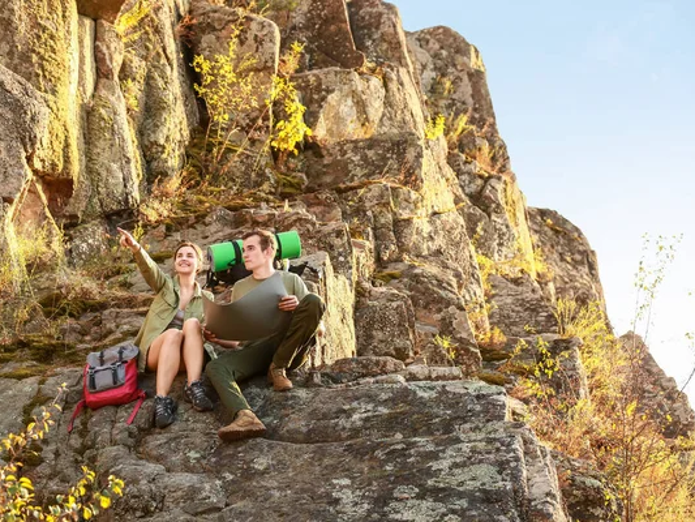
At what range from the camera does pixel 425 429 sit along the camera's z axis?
5.73m

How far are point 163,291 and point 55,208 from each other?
4135mm

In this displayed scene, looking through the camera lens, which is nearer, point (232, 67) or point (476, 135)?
point (232, 67)

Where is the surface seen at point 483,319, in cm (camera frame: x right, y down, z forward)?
(233, 100, 1396)

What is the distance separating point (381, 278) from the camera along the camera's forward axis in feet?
40.8

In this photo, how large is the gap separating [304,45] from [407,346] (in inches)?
391

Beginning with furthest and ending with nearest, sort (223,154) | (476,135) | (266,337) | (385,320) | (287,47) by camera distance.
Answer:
(476,135), (287,47), (223,154), (385,320), (266,337)

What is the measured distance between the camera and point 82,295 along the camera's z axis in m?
9.15

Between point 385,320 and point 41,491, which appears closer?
point 41,491

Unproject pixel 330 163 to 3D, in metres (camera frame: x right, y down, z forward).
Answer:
(-0.31, -1.80, 15.00)

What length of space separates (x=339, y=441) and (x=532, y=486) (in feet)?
4.63

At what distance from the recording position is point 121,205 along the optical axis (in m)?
11.5

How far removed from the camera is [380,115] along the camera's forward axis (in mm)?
17361

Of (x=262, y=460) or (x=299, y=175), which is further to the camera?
(x=299, y=175)

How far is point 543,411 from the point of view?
9.38 metres

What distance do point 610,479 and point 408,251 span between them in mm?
6468

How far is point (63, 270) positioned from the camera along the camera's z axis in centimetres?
961

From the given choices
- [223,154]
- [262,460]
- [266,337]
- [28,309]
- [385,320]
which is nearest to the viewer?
[262,460]

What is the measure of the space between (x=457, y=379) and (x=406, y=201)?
23.9 feet

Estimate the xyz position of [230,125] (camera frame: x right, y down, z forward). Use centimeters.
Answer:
(-217, -250, 1493)

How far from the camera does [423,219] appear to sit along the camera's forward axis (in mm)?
14280

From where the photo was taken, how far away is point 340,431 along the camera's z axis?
5.84 meters

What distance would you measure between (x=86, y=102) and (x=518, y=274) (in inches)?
403
